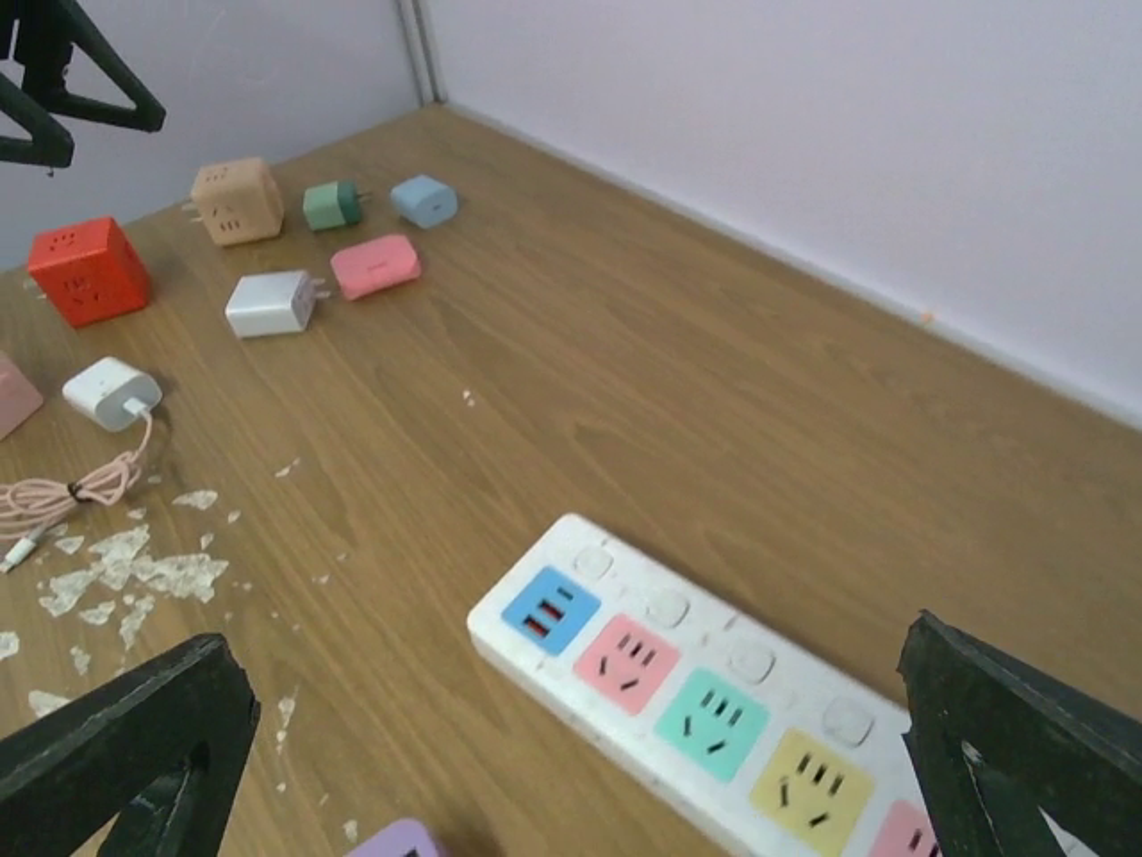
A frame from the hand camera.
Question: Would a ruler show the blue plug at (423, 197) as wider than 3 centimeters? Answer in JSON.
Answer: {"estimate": true}

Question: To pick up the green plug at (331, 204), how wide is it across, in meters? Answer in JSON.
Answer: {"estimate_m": 0.050}

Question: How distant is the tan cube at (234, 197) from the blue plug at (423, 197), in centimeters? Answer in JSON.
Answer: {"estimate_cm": 16.3}

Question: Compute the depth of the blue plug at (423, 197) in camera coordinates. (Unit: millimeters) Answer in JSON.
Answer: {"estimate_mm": 605}

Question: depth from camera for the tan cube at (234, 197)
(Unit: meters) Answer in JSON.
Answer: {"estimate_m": 0.598}

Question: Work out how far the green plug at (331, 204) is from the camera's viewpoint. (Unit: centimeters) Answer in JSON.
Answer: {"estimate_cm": 61.9}

